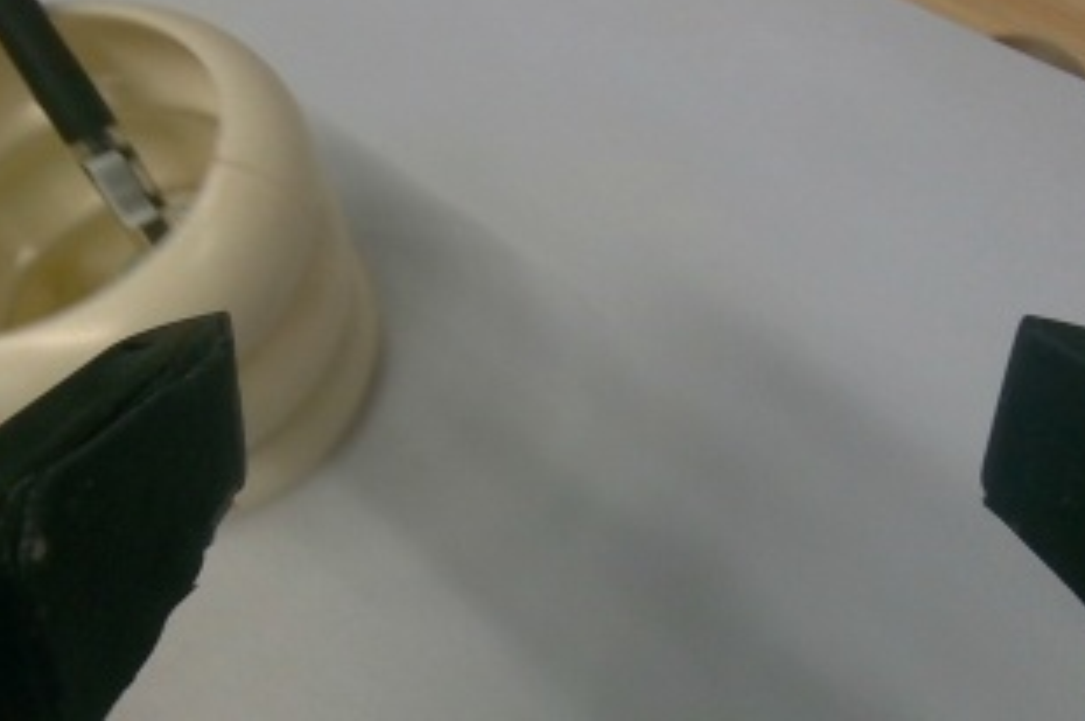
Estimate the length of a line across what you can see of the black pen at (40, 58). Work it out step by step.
Real size ~ 1.1 cm
Edges: (18, 73), (65, 42)
Size in pixels = sqrt((65 - 18)**2 + (73 - 42)**2) = 56 px
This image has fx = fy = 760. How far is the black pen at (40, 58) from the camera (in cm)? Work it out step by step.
Depth = focal length * real size / size in pixels = 760 * 1.1 / 56 = 14.9 cm
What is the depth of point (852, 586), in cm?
19.5
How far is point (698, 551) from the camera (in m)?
0.20
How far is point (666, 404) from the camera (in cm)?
22.0
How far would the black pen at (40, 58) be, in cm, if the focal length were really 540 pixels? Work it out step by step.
Depth = focal length * real size / size in pixels = 540 * 1.1 / 56 = 10.6 cm
